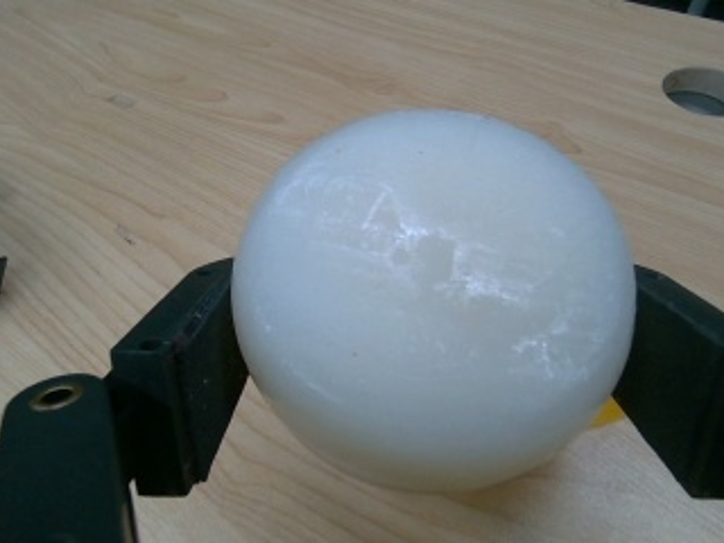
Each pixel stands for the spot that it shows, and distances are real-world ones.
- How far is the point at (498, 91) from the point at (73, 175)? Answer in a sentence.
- The real-world distance between the point at (498, 91) and the point at (73, 175) is approximately 26.1 cm.
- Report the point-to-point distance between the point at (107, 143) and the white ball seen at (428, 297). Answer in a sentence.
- The direct distance between the point at (107, 143) and the white ball seen at (428, 297) works out to 30.4 cm.
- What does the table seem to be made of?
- The table seems to be made of light wood or a wood-look laminate.
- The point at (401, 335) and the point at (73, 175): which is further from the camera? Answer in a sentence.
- When the point at (401, 335) and the point at (73, 175) are compared by camera distance, the farther is the point at (73, 175).
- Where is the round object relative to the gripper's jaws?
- The round object is between the gripper's two jaws.
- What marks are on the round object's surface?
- It has shiny, uneven streaks and a few tiny dark specks.
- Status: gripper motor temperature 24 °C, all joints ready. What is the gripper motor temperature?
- The gripper motor temperature is 24 °C.
